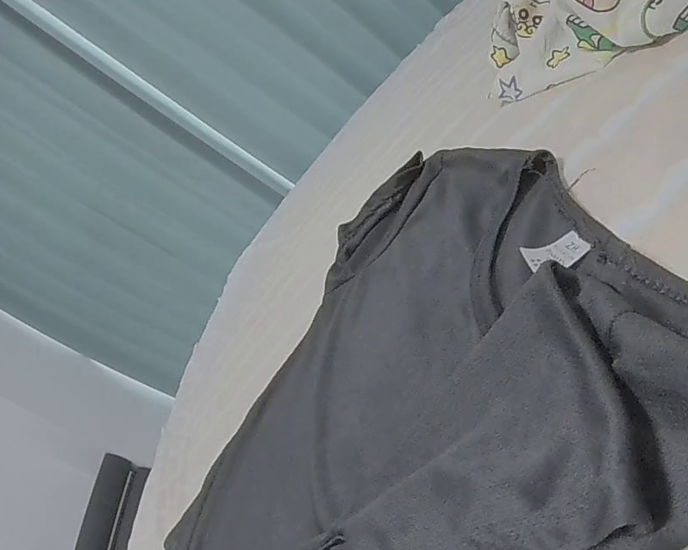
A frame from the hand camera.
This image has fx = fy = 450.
Q1. With the spot at pixel 265,127 as zero, what's the depth of the spot at pixel 194,273?
A1. 438 millimeters

Q2. How far is the spot at pixel 516,379 from me, looking through this camera?
A2. 159 millimeters

Q3. What's the range from the camera to the spot at pixel 217,276?
A3. 2176 millimeters

Q4. Find the depth of the spot at pixel 610,476.
A4. 99 millimeters

Q5. 130 millimeters: is the spot at pixel 530,307 farther than that from the camera? Write 1 for yes and 0 for no.
A5. 1

Q6. camera to the spot at pixel 522,407 distance pls
A6. 148 millimeters

Q7. Estimate the distance that separates the spot at pixel 217,276 and the spot at pixel 522,407.
A7. 2130 millimeters

